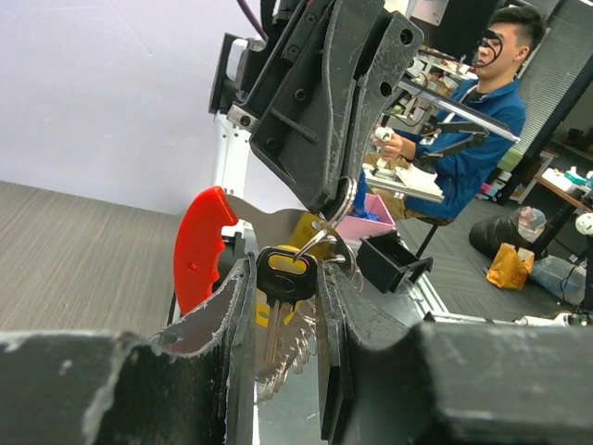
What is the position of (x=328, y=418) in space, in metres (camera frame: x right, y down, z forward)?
(0.008, 0.051, 0.094)

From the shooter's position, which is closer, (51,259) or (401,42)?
(401,42)

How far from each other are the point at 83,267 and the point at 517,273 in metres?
3.06

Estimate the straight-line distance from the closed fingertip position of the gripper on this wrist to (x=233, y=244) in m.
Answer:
0.40

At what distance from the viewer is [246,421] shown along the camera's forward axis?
0.10m

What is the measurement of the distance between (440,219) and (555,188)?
2.04 meters

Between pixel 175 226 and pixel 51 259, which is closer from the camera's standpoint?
pixel 51 259

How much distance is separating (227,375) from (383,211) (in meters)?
0.96

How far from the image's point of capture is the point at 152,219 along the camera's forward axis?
0.77 meters

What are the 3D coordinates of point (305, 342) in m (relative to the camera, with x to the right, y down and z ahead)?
(0.004, 0.052, 0.160)

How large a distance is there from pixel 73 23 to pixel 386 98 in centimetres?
66.5

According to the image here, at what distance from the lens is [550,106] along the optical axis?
384.5 cm

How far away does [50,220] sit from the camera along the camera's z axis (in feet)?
2.18

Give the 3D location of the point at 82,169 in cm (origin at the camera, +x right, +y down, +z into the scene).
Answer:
(-44.7, -11.5, 74.9)

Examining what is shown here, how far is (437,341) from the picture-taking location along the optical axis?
0.112ft

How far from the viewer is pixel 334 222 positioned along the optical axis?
145mm

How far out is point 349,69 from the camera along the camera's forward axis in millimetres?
172

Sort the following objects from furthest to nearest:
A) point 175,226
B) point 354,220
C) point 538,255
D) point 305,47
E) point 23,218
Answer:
1. point 538,255
2. point 354,220
3. point 175,226
4. point 23,218
5. point 305,47

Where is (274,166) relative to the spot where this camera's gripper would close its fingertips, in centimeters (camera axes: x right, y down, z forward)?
(-0.8, -4.7, 2.9)

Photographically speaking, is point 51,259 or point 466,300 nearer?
point 51,259

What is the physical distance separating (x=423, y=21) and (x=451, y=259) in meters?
2.48

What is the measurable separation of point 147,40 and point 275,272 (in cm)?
66.3

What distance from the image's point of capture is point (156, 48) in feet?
2.13

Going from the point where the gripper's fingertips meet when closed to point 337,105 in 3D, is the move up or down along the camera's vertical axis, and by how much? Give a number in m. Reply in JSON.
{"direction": "up", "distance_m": 0.071}

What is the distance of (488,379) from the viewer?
3.2cm

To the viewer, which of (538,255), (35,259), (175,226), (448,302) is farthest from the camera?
(538,255)

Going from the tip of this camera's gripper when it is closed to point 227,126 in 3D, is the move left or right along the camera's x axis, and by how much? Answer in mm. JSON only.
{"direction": "left", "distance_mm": 100}
